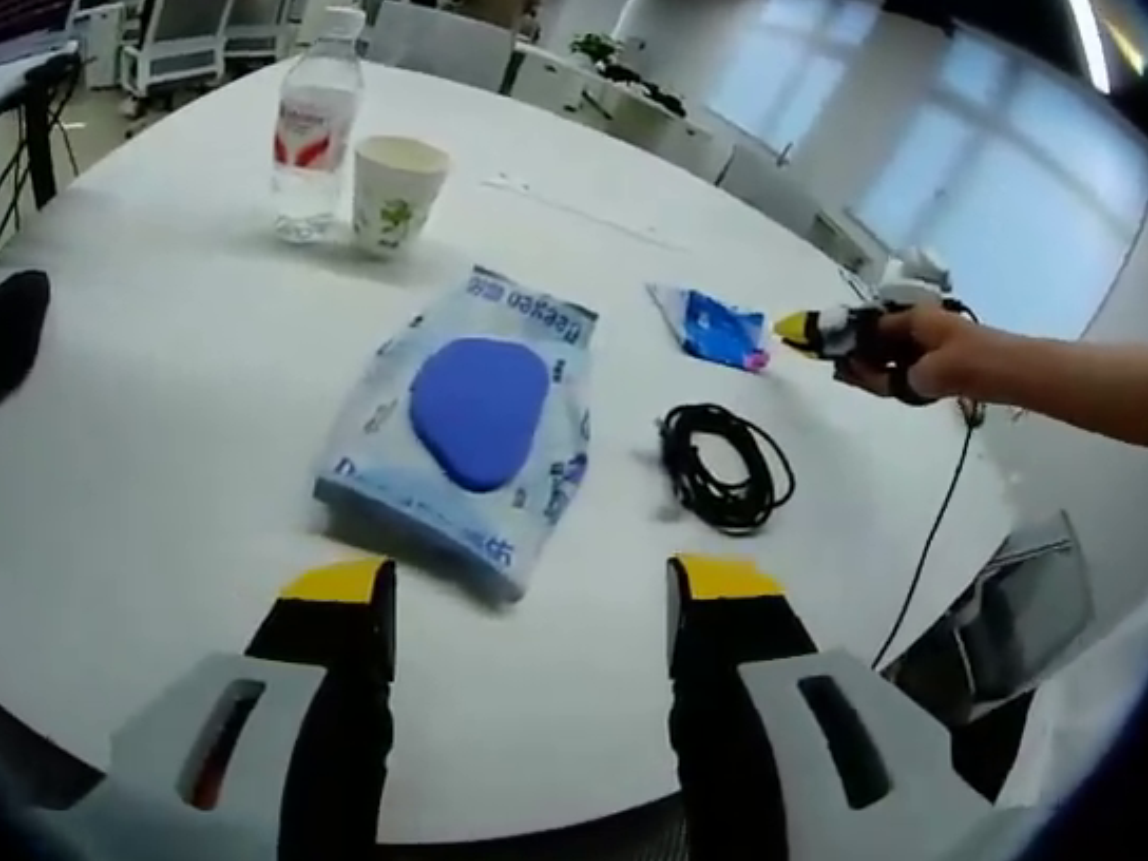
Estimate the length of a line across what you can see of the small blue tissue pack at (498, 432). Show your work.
Real size: about 12.9 cm
Edge pixels: (370, 367), (583, 475)
Apparent size = sqrt((583 - 370)^2 + (475 - 367)^2) = 239 px
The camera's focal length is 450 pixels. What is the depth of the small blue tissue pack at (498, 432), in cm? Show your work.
Depth = focal length * real size / apparent size = 450 * 12.9 / 239 = 24.3 cm
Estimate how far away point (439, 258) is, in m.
0.35
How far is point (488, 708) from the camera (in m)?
0.14
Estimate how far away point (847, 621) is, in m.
0.24
